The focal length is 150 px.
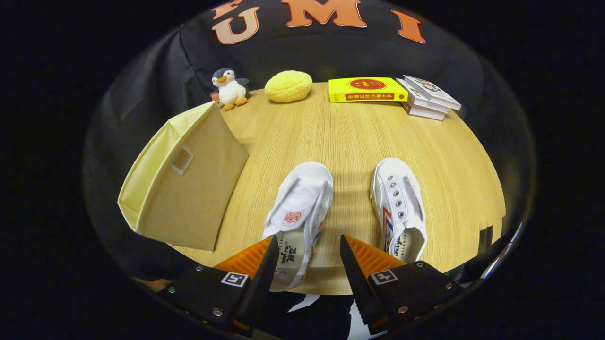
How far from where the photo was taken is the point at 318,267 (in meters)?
0.206

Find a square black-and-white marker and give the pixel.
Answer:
(234,279)

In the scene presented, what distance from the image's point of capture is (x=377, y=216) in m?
0.229

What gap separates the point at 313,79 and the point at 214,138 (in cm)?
62.9

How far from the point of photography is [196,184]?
201 millimetres

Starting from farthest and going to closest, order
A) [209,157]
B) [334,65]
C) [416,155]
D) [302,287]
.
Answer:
[334,65]
[416,155]
[209,157]
[302,287]

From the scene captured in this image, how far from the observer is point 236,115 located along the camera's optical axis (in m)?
0.508

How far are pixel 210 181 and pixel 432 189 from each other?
43.0 centimetres

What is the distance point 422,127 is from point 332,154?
1.017 ft

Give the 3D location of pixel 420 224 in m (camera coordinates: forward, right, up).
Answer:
(0.161, 0.156, -0.075)

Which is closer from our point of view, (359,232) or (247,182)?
(359,232)

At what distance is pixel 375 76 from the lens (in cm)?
51.6

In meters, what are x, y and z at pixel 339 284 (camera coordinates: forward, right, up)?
(0.184, 0.051, -0.197)

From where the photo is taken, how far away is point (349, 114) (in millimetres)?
402

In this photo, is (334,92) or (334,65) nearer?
(334,92)

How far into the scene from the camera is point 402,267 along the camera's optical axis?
67mm

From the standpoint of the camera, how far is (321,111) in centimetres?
42.7

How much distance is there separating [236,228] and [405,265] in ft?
0.926
